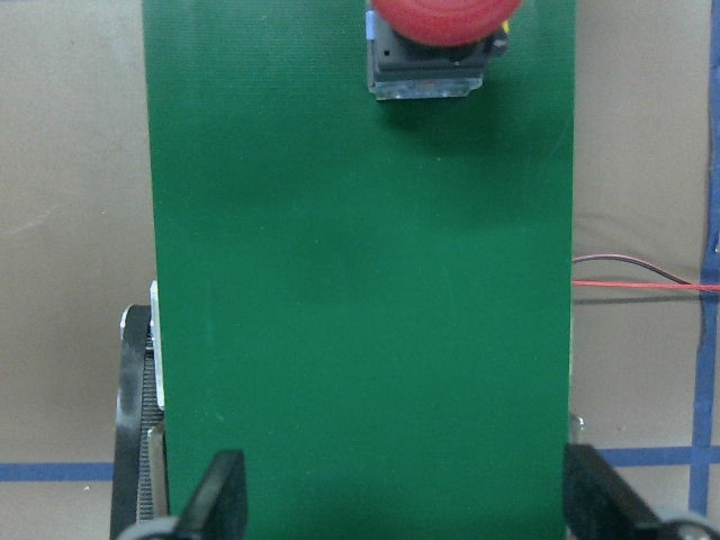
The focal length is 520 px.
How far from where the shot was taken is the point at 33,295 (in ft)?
0.850

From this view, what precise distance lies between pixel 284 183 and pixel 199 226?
3.3 cm

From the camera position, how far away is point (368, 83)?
0.586 feet

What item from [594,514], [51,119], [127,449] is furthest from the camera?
[51,119]

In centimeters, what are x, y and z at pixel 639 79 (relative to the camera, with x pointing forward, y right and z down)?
(25.2, 13.4, -9.2)

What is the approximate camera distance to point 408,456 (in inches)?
7.66

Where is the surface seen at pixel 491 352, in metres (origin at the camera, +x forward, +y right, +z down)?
(0.190, 0.047, 0.030)

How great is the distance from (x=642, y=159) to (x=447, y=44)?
0.168 metres

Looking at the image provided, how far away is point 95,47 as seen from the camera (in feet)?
0.816

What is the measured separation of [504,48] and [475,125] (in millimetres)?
35

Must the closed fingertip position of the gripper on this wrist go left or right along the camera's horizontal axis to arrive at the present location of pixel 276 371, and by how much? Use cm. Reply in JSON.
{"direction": "left", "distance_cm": 4.3}

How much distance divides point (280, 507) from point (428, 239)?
0.114 m

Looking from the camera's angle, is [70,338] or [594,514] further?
[70,338]

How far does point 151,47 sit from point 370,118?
7.8 centimetres

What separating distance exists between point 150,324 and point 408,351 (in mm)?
110

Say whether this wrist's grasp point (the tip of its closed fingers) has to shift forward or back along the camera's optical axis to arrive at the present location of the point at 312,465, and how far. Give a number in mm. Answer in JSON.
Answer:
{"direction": "forward", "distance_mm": 34}

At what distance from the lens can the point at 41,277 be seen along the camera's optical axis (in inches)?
10.17

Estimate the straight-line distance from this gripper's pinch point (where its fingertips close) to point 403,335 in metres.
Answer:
0.045

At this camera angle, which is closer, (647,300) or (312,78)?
(312,78)

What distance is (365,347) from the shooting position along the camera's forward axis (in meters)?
0.190

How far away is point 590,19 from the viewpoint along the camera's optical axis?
25.0 centimetres

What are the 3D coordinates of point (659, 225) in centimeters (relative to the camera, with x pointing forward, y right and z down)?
(25.9, 14.7, -2.2)

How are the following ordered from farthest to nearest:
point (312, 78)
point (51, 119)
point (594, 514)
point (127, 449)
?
point (51, 119) → point (127, 449) → point (312, 78) → point (594, 514)

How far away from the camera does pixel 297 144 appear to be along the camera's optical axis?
182 mm

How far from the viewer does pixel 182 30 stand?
0.177 m

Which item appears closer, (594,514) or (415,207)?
(594,514)

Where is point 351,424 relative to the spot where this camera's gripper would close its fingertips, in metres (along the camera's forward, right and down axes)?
(0.033, -0.016, -0.001)
